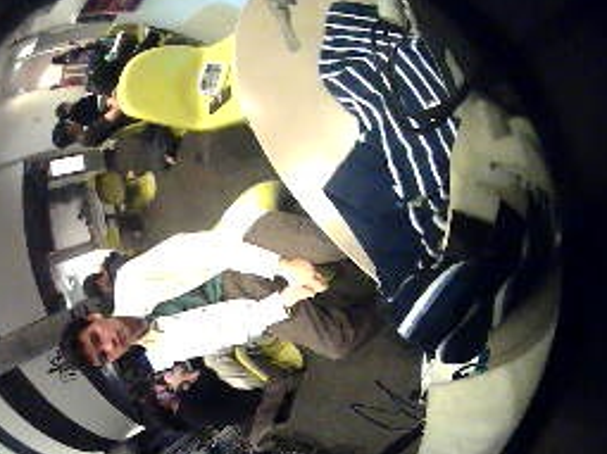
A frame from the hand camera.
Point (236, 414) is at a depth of 65.9 cm.
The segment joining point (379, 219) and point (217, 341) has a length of 64.1 cm.
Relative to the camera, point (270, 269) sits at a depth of 54.6 cm.
